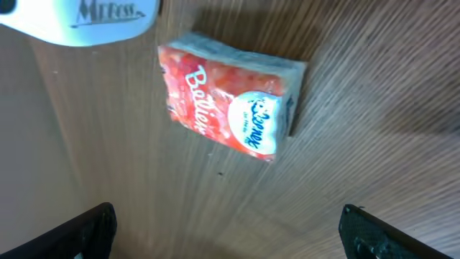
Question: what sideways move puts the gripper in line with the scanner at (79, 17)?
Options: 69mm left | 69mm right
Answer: 69mm left

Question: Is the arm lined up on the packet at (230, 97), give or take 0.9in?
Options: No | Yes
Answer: No

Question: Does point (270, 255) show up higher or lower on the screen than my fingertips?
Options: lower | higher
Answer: lower

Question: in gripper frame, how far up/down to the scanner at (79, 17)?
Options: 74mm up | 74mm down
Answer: 74mm up

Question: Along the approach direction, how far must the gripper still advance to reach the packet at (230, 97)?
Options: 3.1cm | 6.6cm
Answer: 3.1cm

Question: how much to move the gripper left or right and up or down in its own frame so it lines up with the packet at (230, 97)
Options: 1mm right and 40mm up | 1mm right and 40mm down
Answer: 1mm right and 40mm up

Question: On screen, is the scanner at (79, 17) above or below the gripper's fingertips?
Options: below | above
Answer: above

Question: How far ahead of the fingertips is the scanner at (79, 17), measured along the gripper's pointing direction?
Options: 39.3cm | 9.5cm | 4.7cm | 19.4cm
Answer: 4.7cm

